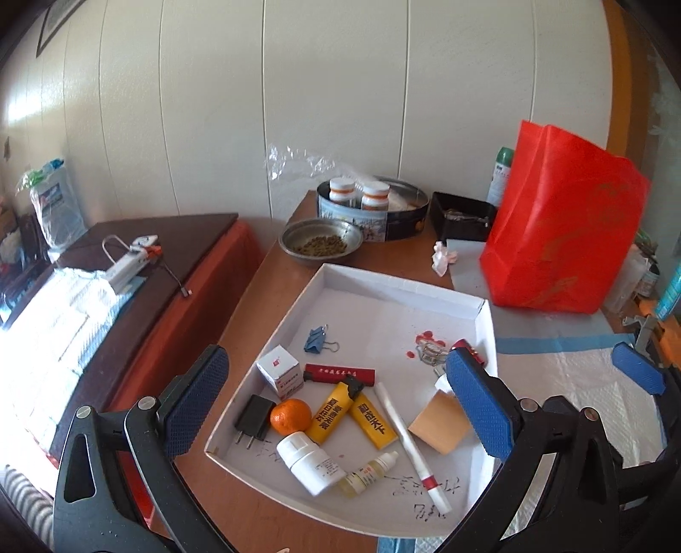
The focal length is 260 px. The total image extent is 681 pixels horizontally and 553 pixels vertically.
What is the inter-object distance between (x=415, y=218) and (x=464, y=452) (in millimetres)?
437

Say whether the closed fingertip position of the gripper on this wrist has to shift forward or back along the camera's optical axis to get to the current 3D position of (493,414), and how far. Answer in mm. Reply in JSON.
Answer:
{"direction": "back", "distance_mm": 65}

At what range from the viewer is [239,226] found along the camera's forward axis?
0.778m

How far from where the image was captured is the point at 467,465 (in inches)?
7.50

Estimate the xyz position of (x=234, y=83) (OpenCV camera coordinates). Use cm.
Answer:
(-29.7, -56.2, 55.9)

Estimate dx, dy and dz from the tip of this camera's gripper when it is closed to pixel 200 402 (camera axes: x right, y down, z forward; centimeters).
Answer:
(-5.0, 1.1, -5.2)

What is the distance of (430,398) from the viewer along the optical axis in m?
0.259

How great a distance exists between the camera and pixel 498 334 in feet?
1.082

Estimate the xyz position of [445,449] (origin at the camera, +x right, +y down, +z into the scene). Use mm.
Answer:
(97, 154, 185)

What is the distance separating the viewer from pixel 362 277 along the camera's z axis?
1.253ft

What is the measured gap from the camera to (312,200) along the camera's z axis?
2.266 feet

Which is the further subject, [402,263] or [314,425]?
[402,263]

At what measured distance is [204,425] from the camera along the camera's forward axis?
223 mm

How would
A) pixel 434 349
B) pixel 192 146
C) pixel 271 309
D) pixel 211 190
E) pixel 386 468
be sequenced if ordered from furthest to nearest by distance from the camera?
1. pixel 211 190
2. pixel 192 146
3. pixel 271 309
4. pixel 434 349
5. pixel 386 468

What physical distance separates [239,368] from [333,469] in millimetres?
167

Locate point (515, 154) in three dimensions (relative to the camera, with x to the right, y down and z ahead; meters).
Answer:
(0.299, -0.209, 0.329)

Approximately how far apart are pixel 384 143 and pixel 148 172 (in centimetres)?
85.0

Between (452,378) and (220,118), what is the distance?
849mm

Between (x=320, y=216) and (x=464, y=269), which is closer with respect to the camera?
(x=464, y=269)

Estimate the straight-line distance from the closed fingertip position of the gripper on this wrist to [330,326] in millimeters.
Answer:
217

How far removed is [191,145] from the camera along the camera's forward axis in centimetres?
68.5

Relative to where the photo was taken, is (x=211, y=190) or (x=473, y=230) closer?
(x=473, y=230)

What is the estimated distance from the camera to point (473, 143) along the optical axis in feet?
1.960

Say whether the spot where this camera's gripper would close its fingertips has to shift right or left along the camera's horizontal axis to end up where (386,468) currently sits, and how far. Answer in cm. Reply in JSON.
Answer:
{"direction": "right", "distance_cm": 4.6}

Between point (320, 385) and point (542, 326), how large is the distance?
1.209ft

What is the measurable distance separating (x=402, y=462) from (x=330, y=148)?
72.2 centimetres

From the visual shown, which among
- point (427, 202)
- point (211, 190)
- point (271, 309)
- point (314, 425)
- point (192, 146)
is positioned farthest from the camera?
point (211, 190)
